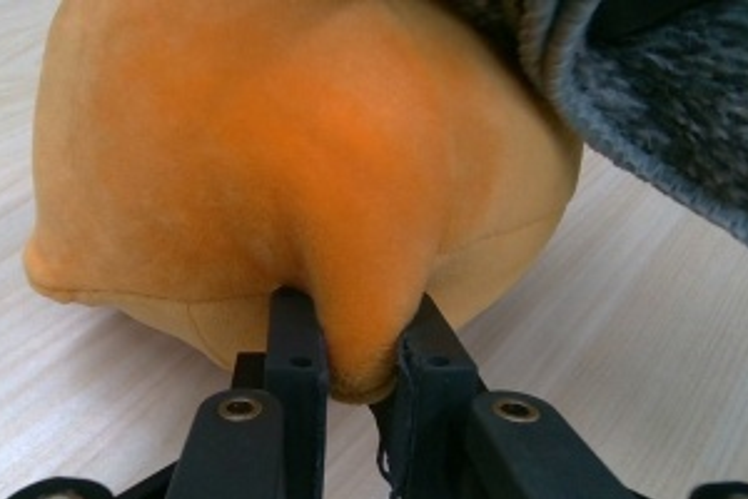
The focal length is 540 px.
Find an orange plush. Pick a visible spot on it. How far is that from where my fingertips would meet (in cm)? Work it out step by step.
Where the fingertips would meet: at (348, 330), depth ≈ 11.2 cm
Orange plush: at (312, 145), depth ≈ 7.7 cm
Forward = object depth − fingertip depth = 7.7 − 11.2 = -3.5 cm
Right of the fingertips ≈ -0.8 cm
Down from the fingertips ≈ -2.8 cm
Distance = √(forward² + right² + down²) = √((-3.5)² + (-0.8)² + (-2.8)²) = 4.6 cm
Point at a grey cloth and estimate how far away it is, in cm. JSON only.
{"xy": [694, 98], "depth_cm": 8.8}
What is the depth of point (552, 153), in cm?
9.6
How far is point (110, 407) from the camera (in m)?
0.153
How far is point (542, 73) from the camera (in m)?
0.097
